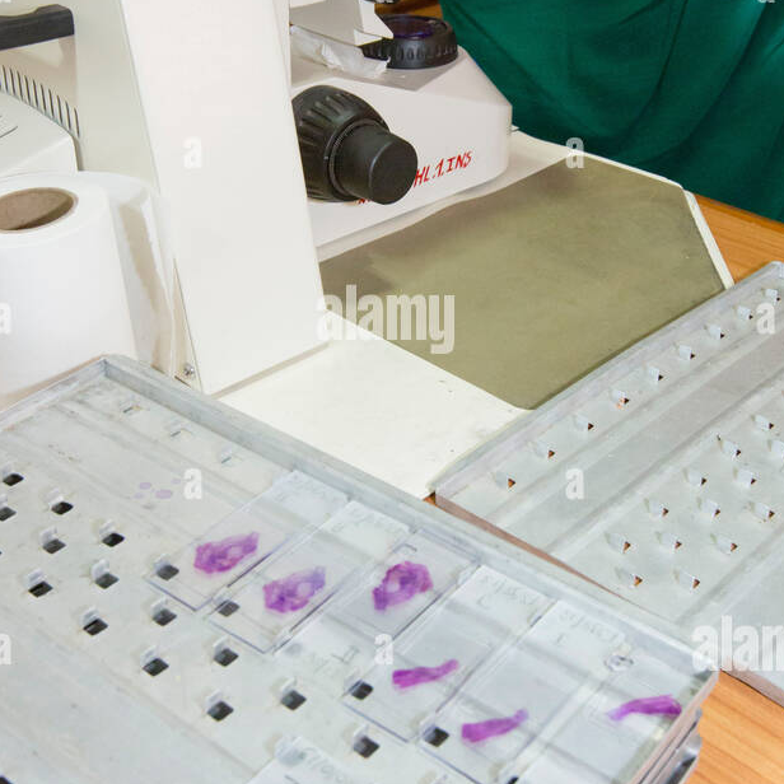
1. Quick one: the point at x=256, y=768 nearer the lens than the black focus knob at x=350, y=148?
Yep.
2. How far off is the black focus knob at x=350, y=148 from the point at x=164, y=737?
352 millimetres.
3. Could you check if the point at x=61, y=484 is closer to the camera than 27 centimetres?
Nope.
